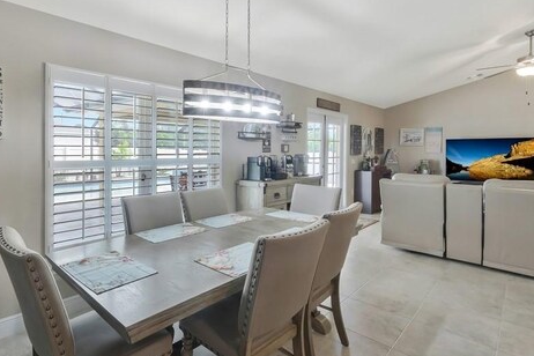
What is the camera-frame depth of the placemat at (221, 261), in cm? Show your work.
Edges: (196, 262), (254, 243)
Actual size across the line of sight ≈ 32.3 cm
Size in the image = √((254 − 196)² + (262 − 243)²) = 61 px
Focal length ≈ 310 px
Depth = focal length × actual size ÷ size in the image = 310 × 32.3 ÷ 61 = 164.1 cm
